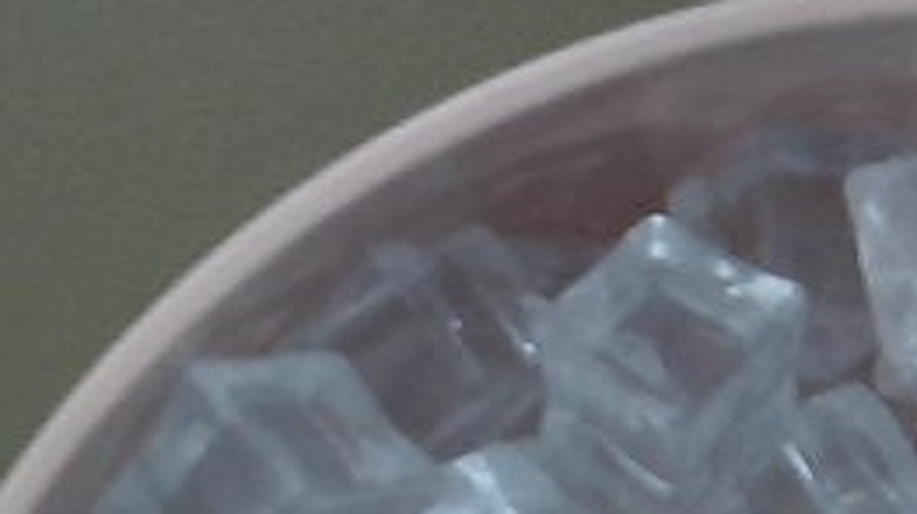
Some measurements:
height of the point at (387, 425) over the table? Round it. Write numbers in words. Seven centimetres
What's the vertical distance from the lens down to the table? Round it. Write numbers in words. Twenty-three centimetres
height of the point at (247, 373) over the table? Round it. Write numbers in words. Eight centimetres
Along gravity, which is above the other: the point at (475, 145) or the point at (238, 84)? The point at (475, 145)
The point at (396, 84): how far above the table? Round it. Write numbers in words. Zero centimetres
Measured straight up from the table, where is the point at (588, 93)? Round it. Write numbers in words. Six centimetres
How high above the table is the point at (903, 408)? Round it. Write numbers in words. Six centimetres
